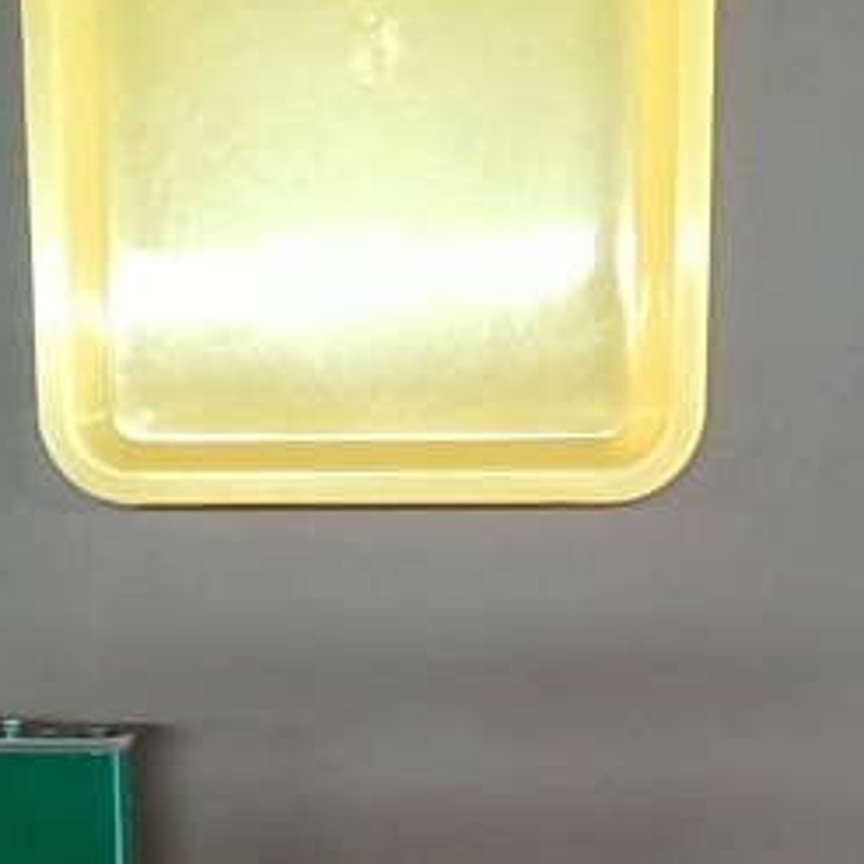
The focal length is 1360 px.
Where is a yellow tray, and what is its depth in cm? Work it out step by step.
Location: (376, 40)
Endpoints: (29, 145), (708, 145)
Span in the image = 708 - 29 = 679 px
Physical span ≈ 26.3 cm
Depth = focal length * physical span / span in the image = 1360 * 26.3 / 679 = 52.7 cm
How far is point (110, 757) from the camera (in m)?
0.519
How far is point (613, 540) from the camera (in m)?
0.568
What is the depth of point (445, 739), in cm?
58.1
